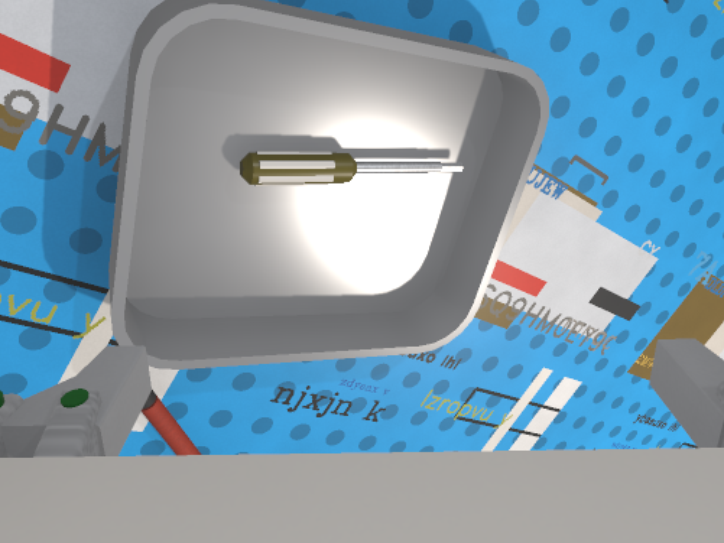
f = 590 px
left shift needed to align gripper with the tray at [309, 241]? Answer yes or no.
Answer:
yes
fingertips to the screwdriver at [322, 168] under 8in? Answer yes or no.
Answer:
yes
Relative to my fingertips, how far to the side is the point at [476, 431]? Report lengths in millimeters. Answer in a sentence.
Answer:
Lining my fingers up with the point at [476, 431] takes a sideways move of 59mm to the right.
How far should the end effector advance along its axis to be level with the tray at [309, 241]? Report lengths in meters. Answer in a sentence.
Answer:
Along the tool axis, the tray at [309, 241] sits beyond the tool tip by 0.106m.
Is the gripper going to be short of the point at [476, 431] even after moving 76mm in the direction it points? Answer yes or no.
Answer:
yes
